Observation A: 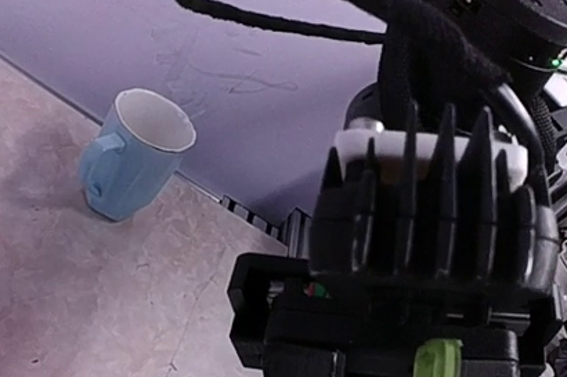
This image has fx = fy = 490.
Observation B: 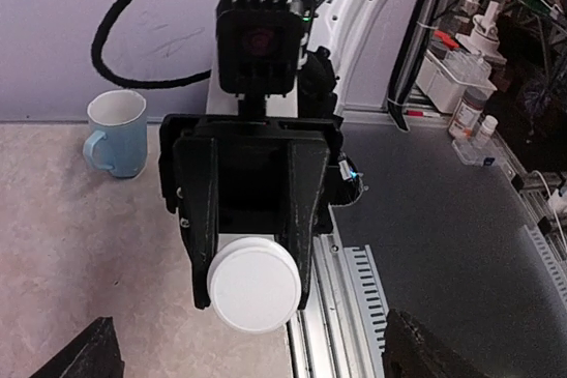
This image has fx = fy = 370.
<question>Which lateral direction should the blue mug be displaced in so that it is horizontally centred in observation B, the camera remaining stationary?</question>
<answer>right</answer>
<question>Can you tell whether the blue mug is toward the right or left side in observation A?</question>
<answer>left</answer>
